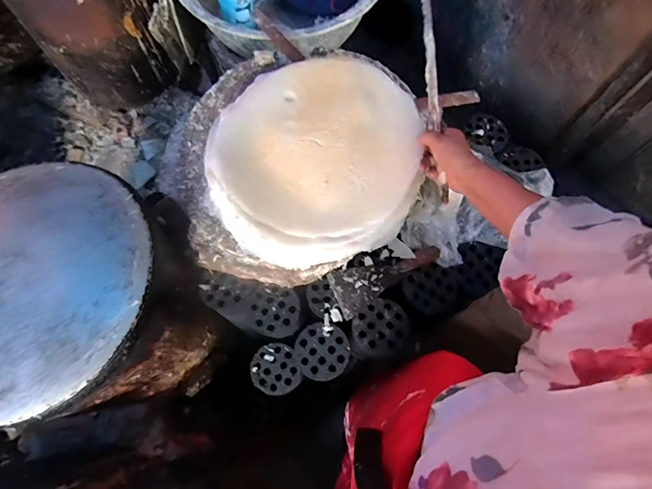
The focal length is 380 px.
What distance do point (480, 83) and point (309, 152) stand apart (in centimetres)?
128.0

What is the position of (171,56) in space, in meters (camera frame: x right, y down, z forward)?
(-0.416, -0.504, 1.011)

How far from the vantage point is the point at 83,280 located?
52.8 centimetres

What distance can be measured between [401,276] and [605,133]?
1.175 metres

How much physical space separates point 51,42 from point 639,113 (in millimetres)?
1706

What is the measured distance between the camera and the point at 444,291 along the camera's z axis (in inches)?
27.67

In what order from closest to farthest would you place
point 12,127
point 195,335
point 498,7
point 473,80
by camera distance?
point 195,335 → point 12,127 → point 498,7 → point 473,80

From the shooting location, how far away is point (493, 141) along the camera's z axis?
794 millimetres

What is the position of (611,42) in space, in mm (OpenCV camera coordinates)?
(827, -588, 1093)

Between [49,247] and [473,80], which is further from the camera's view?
[473,80]

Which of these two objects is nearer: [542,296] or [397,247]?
[542,296]

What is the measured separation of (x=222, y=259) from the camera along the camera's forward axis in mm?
665

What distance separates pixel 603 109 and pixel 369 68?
3.256 ft

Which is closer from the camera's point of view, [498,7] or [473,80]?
[498,7]

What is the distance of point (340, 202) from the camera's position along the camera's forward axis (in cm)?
60.1

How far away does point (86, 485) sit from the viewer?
0.616 m

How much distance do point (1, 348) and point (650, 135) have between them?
68.98 inches

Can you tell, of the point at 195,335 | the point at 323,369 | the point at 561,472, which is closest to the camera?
the point at 561,472

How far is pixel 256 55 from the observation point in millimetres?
731

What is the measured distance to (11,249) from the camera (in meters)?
0.543

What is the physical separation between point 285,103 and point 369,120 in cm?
14.8

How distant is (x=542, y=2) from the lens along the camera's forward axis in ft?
3.769

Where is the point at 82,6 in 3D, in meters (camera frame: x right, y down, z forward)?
(-0.531, -0.518, 0.820)
